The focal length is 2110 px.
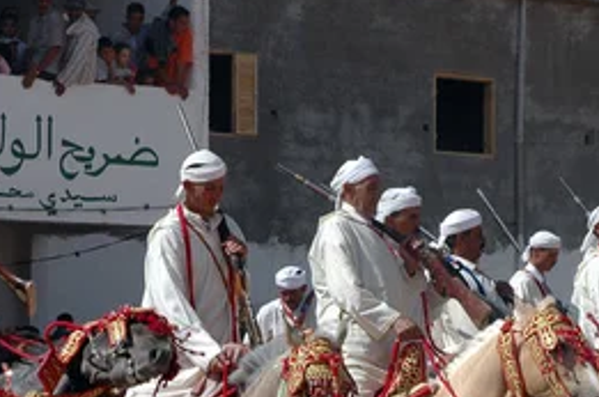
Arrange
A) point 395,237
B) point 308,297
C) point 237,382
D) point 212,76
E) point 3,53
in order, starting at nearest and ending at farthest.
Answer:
point 237,382, point 395,237, point 308,297, point 3,53, point 212,76

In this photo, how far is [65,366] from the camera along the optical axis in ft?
28.8

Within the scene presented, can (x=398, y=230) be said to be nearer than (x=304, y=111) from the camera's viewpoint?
Yes

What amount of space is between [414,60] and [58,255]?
21.5ft

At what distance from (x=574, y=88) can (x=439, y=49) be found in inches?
97.9

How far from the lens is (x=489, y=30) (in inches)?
1147

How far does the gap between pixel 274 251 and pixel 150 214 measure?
13.7 feet

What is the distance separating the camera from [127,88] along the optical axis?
2291cm

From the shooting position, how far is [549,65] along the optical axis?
29812 mm

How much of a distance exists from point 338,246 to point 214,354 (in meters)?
1.95

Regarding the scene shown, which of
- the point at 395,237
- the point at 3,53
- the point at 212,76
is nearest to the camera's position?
the point at 395,237

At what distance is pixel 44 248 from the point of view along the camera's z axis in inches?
948

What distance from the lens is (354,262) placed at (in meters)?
11.9

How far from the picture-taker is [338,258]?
11.9 meters

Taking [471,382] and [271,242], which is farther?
[271,242]

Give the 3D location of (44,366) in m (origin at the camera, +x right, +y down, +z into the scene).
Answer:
(-1.07, 0.70, 8.81)

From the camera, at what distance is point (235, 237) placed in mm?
11378

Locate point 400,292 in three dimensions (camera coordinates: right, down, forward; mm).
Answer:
(583, 543, 12166)

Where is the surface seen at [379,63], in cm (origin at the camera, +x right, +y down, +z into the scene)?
(107, -180, 2814)

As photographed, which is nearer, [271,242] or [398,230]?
[398,230]

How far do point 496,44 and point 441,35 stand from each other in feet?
3.08

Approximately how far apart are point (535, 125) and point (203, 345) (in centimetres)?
1987

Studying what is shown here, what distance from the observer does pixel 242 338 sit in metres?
11.3
